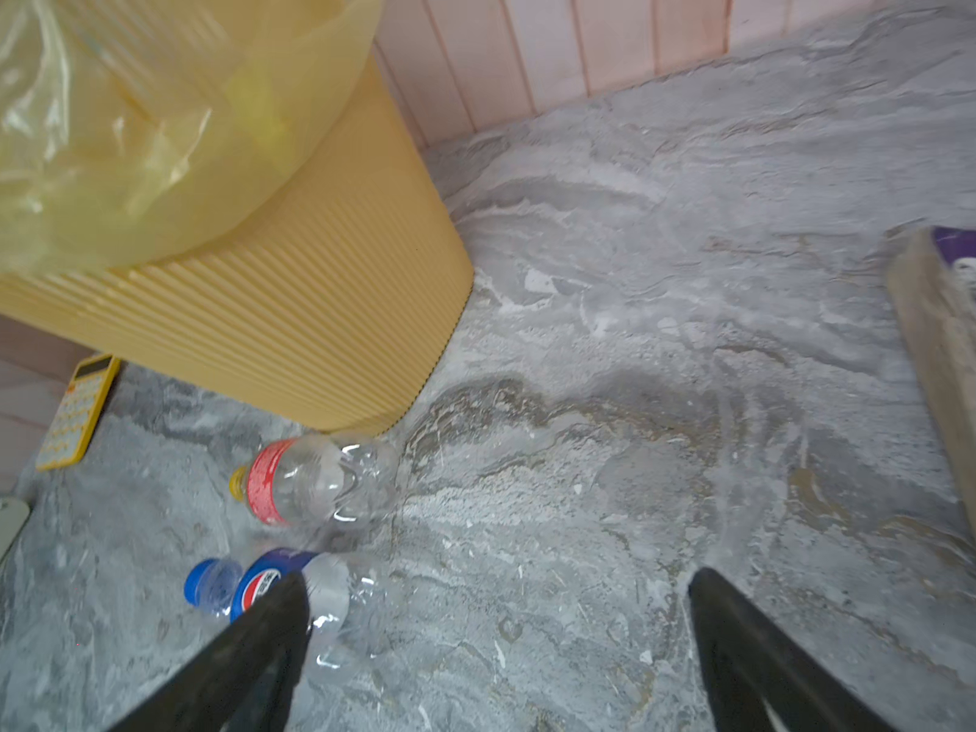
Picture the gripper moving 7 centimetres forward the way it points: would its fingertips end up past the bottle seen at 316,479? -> no
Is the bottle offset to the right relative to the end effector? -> no
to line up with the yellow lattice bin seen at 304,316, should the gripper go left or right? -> left
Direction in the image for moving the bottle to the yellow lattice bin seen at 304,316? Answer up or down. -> up
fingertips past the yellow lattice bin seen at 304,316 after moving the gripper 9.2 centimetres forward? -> no
